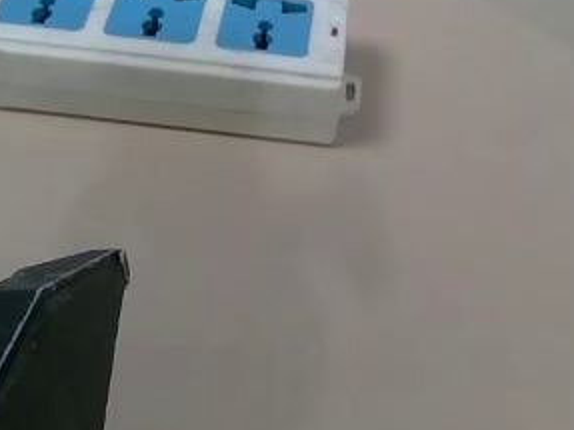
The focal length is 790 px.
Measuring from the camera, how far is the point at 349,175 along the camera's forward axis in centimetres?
27.8

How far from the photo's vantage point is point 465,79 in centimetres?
31.4

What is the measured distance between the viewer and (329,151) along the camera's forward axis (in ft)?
0.932

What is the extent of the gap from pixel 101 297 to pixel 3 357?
0.027 meters

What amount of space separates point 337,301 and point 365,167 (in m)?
0.057

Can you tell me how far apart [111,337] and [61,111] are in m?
0.198

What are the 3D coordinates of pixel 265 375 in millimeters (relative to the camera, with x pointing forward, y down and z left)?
(229, 46, 6)

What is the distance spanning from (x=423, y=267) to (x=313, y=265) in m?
0.036

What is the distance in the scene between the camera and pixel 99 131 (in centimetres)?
28.1

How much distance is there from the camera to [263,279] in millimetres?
249

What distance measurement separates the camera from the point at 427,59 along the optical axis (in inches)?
12.55

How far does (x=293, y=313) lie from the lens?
0.796 ft

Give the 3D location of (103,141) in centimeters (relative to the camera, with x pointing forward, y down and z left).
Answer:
(27.8, -2.6, 6.4)

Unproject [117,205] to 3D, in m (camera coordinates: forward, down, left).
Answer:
(0.262, -0.003, 0.056)

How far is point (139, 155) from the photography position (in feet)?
0.903

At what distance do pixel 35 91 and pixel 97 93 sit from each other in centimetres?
2.2

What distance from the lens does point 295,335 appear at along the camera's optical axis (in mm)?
238

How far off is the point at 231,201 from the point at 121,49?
63 mm
